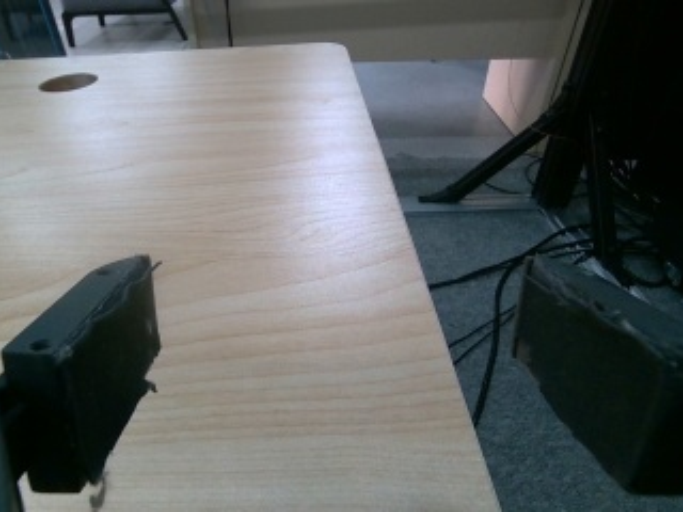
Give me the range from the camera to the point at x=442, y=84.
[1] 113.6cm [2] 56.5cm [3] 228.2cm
3
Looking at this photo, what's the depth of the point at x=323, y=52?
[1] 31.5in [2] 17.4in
2
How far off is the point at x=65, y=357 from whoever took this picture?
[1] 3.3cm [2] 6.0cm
2
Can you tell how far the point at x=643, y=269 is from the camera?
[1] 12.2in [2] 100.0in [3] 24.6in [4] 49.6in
4
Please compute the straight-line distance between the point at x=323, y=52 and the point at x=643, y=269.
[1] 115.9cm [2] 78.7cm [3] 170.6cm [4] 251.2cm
1
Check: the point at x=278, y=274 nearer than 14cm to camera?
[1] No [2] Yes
1
